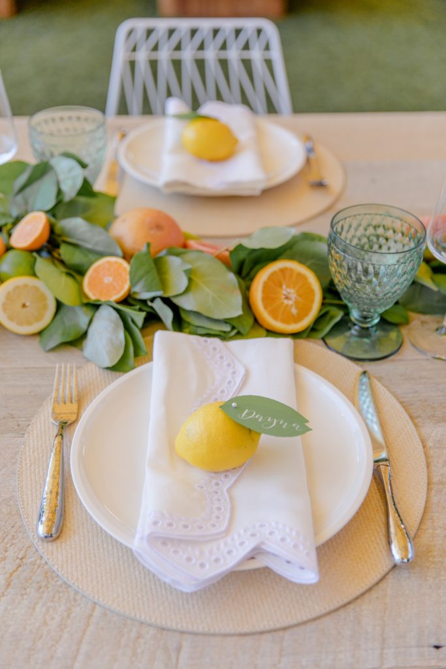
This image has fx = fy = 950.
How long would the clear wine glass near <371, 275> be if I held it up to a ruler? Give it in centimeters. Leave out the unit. 16.2
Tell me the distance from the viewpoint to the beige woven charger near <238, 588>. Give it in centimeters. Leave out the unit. 75.8
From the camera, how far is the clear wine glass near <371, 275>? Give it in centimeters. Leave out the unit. 93.9
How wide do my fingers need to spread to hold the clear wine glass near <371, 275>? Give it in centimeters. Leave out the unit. 8.6
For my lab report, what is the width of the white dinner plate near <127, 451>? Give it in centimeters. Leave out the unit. 26.6
